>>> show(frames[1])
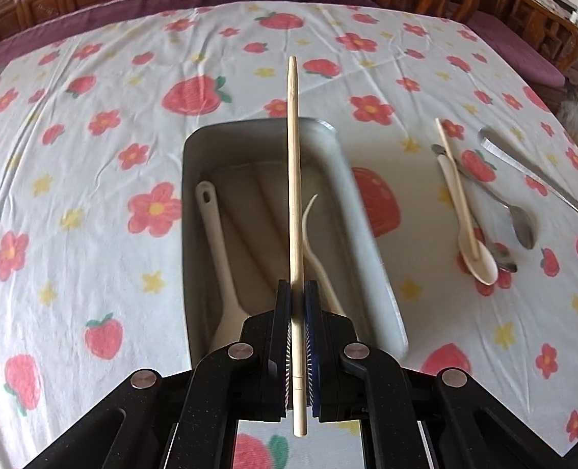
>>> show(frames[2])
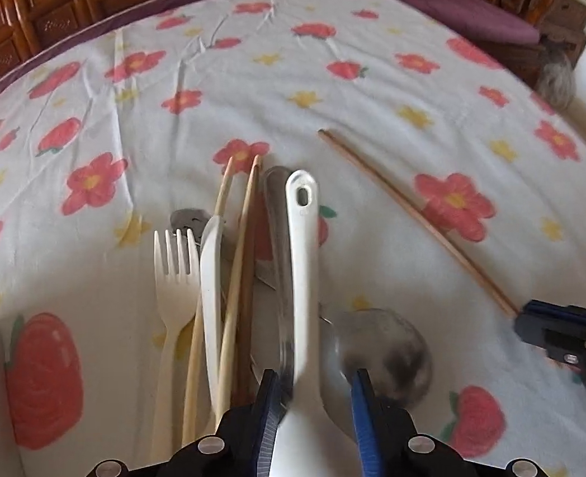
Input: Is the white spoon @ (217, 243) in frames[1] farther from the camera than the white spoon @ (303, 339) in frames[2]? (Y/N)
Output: Y
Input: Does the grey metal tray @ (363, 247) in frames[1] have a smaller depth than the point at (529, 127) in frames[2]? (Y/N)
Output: Y
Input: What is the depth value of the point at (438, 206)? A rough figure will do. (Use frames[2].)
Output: roughly 8 in
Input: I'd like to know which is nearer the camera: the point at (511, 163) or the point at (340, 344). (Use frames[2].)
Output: the point at (340, 344)
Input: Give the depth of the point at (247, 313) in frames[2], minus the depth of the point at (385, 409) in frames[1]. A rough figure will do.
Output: 4 in
